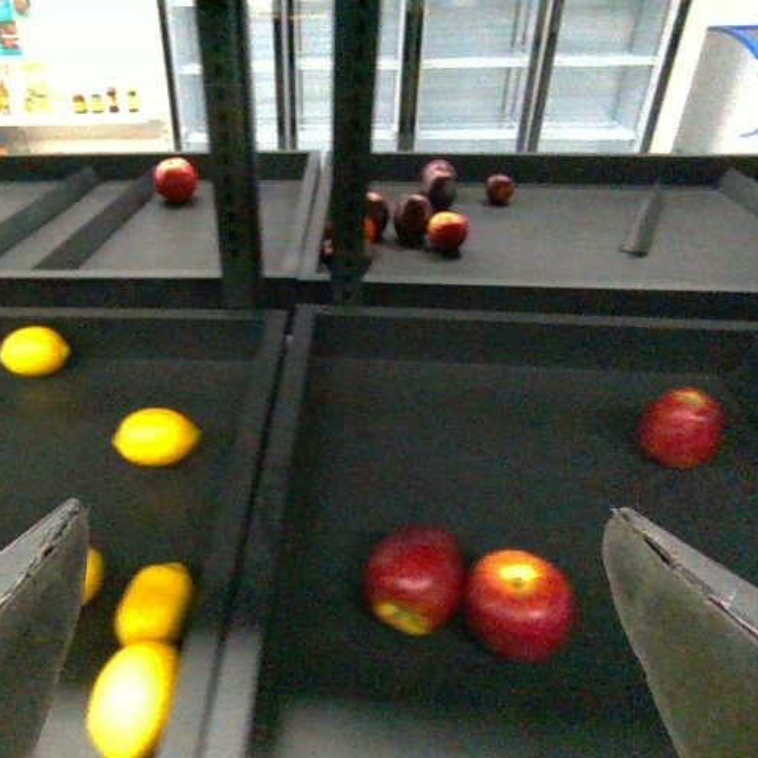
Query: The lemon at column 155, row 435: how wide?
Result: I'd estimate 8.2 cm.
